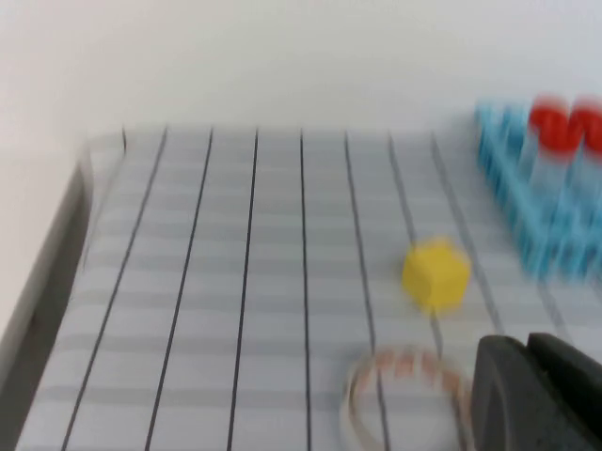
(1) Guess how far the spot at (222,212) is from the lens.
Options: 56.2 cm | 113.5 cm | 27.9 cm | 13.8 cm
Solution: 56.2 cm
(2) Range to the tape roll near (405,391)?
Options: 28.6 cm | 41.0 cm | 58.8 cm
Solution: 41.0 cm
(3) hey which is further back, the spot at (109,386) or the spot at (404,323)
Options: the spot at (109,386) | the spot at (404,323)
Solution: the spot at (404,323)
